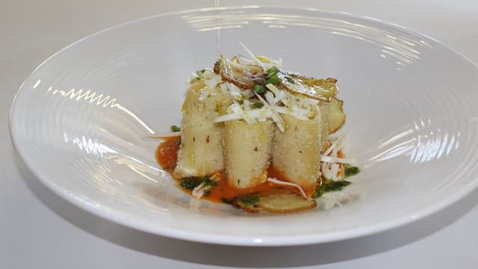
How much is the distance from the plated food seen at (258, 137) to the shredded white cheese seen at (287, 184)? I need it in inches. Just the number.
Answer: 1.3
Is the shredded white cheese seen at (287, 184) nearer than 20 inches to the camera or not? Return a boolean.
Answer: True
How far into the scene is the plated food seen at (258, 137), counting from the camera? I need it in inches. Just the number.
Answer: 16.8
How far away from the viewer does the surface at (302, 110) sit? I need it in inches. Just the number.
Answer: 16.6
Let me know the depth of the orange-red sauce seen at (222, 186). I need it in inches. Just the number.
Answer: 17.2
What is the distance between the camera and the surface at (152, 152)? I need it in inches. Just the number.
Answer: 18.1
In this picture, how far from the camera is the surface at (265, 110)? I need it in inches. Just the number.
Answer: 16.6
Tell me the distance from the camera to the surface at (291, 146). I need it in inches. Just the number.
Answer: 16.9
